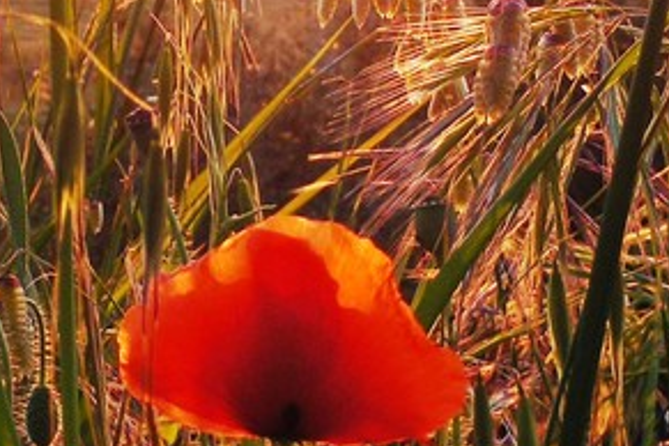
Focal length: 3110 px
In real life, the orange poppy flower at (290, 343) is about 2.6 inches long.
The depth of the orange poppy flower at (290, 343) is 24.0 inches.
